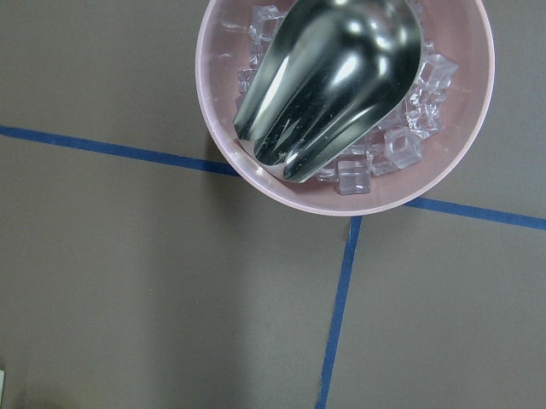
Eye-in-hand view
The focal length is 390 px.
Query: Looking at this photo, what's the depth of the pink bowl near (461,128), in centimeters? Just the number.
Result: 28.1
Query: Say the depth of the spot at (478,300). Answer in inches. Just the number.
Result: 14.6
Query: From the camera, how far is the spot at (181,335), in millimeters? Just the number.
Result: 378
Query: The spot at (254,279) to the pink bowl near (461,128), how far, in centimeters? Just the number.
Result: 21.8
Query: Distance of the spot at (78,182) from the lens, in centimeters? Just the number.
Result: 37.1
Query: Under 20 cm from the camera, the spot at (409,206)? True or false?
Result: False.
